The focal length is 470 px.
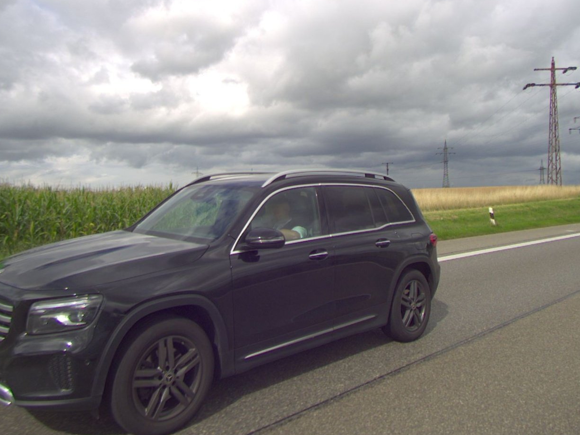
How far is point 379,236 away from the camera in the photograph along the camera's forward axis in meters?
4.54

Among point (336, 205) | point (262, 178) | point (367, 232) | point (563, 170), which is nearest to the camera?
point (367, 232)

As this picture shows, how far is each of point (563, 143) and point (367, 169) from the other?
2287 inches

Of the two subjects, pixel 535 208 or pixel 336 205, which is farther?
pixel 535 208

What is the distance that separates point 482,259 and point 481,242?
3924 millimetres

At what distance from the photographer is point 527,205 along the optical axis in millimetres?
30455

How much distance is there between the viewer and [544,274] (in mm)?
8773

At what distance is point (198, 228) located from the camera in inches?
188

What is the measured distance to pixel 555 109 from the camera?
2157 inches

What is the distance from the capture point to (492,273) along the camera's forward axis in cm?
882

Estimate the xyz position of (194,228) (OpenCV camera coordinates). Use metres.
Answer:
(-0.98, 0.10, 4.74)

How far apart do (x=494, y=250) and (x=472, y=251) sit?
71 cm

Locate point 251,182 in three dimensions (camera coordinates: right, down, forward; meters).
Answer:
(-0.43, -0.38, 5.13)

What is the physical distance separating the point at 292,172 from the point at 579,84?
6086 cm

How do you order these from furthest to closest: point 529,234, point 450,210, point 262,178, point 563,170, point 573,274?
point 563,170, point 450,210, point 529,234, point 573,274, point 262,178

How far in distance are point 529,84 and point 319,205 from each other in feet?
192

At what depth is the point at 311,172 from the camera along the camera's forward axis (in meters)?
5.71

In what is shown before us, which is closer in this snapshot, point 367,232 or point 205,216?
point 367,232

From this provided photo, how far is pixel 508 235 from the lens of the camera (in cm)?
1674

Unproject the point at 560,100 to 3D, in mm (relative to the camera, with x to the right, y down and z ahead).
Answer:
(29919, -12603, 54232)

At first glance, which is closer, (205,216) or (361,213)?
(361,213)

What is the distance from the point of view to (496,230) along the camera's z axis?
60.7ft

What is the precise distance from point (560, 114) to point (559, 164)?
5312 millimetres
